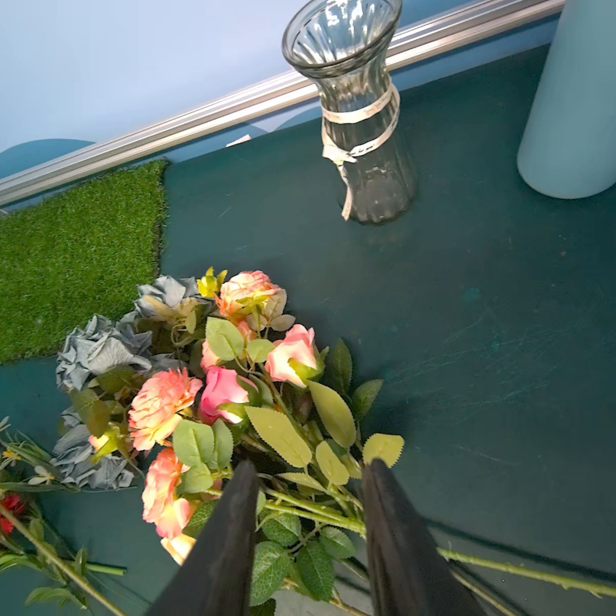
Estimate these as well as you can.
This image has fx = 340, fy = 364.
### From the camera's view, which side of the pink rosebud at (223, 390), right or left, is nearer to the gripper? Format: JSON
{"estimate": "right"}

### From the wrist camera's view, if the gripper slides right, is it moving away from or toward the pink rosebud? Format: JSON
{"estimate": "away from"}

